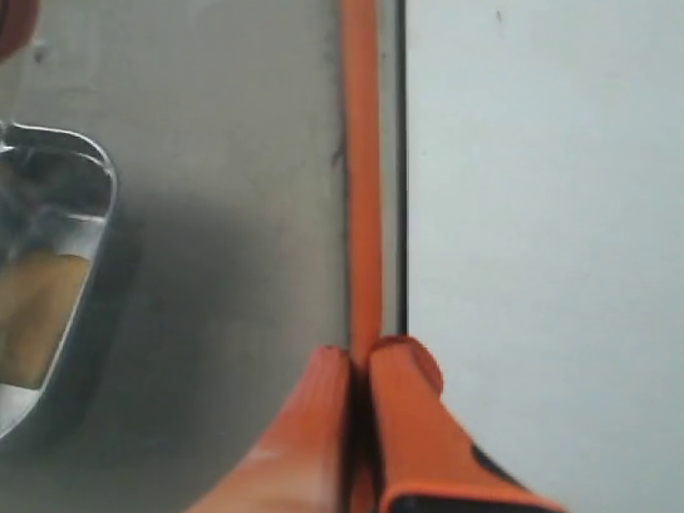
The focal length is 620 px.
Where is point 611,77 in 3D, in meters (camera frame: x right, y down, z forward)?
(0.166, -0.110, 0.374)

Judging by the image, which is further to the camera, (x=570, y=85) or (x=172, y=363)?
(x=570, y=85)

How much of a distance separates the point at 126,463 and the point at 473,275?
0.191m

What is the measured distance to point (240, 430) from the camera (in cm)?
30.0

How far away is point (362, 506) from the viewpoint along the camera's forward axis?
0.111 m

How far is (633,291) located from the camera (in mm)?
317

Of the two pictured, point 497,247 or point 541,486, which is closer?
point 541,486

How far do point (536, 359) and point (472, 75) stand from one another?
0.180 metres

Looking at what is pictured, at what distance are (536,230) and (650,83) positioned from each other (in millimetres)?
129

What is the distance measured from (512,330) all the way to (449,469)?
0.246m

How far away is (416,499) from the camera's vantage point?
0.227 ft

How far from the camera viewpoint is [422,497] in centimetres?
7.0

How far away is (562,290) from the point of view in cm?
31.8

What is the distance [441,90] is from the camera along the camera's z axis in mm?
375

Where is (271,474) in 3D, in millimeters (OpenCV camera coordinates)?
(-8, 26, 76)

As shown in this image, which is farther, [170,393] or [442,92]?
[442,92]

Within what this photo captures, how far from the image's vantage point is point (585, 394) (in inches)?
11.67
